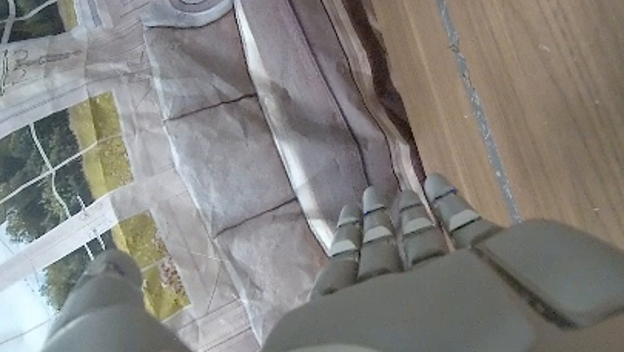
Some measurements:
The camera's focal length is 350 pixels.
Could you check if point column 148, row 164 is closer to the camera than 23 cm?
no
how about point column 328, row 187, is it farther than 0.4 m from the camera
yes
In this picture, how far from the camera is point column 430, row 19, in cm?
around 32.8 cm
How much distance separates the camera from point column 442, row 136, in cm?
around 38.5 cm
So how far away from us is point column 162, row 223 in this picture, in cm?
around 53.5 cm
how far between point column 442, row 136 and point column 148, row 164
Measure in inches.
around 16.4 in
